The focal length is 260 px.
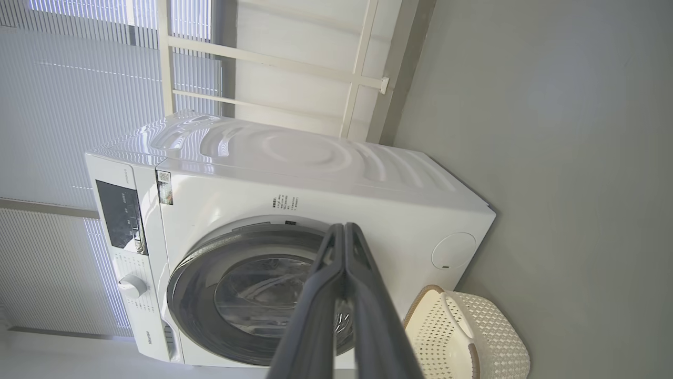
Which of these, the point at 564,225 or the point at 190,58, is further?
the point at 190,58

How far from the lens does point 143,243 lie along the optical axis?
1.591ft

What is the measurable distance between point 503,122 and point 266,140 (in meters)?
0.540

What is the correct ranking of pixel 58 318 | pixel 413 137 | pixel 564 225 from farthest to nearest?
pixel 58 318, pixel 413 137, pixel 564 225

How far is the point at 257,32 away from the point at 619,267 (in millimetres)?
1238

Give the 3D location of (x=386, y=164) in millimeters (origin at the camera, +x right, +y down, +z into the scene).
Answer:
(119, -51, 591)

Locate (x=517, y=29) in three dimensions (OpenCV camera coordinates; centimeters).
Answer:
(40.9, -35.3, 56.0)

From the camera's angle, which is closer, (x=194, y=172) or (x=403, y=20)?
(x=194, y=172)

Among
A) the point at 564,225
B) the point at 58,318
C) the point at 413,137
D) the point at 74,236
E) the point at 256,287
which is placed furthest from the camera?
the point at 58,318

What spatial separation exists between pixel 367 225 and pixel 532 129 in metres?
0.377

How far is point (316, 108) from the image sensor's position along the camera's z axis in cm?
119.2

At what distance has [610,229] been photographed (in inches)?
13.87

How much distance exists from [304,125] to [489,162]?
2.711ft

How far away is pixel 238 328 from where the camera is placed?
0.616 m

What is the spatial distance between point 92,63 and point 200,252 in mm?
1118

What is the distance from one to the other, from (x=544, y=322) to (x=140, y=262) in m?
0.766

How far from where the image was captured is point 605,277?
0.350m

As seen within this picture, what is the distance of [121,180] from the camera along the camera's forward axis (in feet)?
1.420

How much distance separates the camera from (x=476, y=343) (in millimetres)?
394

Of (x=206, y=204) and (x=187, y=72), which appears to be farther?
(x=187, y=72)

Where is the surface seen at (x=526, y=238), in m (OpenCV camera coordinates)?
(0.373, 0.101, 0.492)

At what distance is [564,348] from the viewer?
0.393 meters

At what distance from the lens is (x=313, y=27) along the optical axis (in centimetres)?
105.0
